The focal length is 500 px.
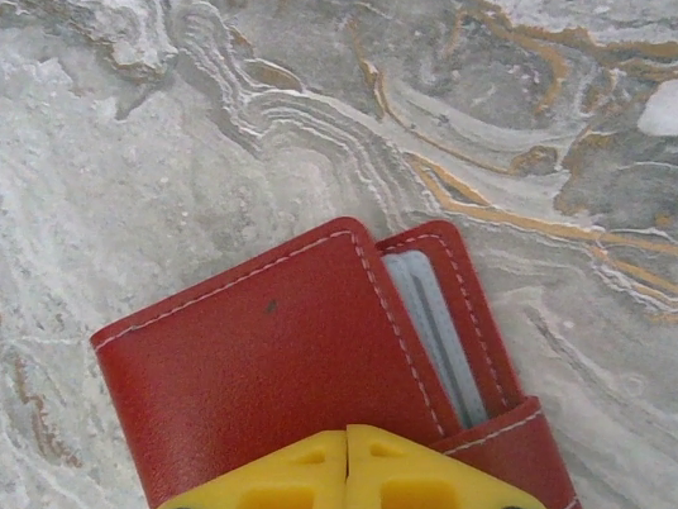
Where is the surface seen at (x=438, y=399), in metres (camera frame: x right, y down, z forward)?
(0.017, 0.025, 0.083)

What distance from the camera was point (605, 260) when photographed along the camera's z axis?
0.292 ft

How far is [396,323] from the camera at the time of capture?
0.085 metres

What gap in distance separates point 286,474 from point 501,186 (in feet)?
0.208

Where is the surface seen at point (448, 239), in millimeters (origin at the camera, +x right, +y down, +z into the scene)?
(19, -3, 88)

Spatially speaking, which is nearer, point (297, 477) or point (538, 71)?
point (297, 477)

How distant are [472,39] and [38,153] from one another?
99 mm

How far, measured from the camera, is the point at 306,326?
0.086m

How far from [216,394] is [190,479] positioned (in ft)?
0.054

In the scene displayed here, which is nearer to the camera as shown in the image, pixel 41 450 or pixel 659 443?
pixel 659 443

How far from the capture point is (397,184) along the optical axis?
0.098 metres

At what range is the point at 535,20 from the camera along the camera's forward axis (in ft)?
0.313

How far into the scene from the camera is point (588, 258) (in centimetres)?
9.0

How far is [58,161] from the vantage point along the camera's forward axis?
4.43 inches

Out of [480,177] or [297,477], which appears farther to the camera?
[480,177]

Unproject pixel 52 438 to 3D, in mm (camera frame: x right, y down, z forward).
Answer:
(-63, 40, 106)

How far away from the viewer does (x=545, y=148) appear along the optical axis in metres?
0.093

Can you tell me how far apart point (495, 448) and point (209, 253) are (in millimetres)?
66

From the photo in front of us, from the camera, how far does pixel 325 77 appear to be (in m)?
0.102

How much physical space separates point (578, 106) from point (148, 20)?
0.305 ft
